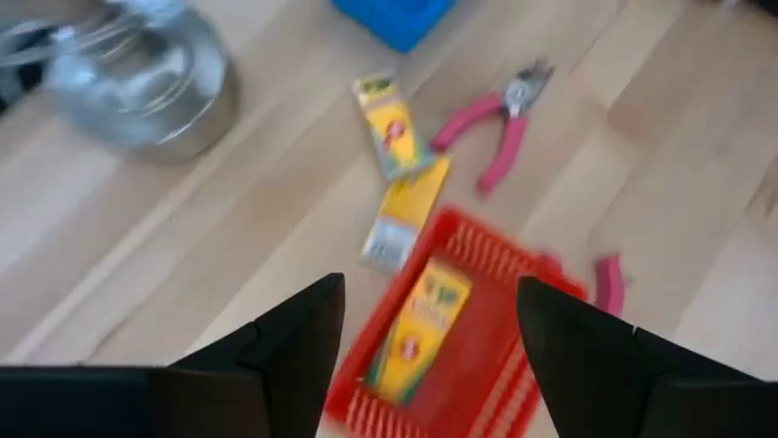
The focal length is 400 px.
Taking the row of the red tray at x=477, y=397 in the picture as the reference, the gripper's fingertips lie above it.
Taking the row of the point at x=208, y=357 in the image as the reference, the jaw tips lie above it.
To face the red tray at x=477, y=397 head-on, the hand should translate 5.1 centimeters right and 16.2 centimeters down.
